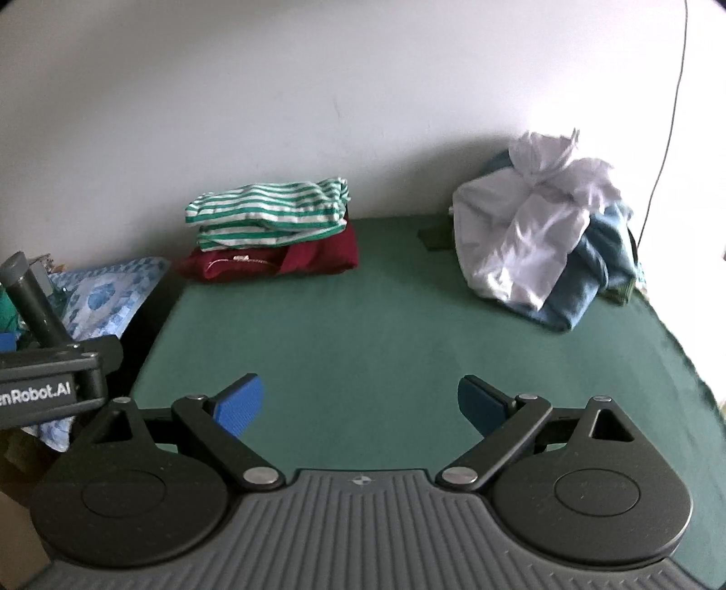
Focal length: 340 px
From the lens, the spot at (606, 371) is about 34.0 centimeters away.
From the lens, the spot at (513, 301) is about 44.0 centimeters away.
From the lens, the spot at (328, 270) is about 52.0 centimeters away.
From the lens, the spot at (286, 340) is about 42.2 centimeters away.
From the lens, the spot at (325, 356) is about 40.0 centimeters away.
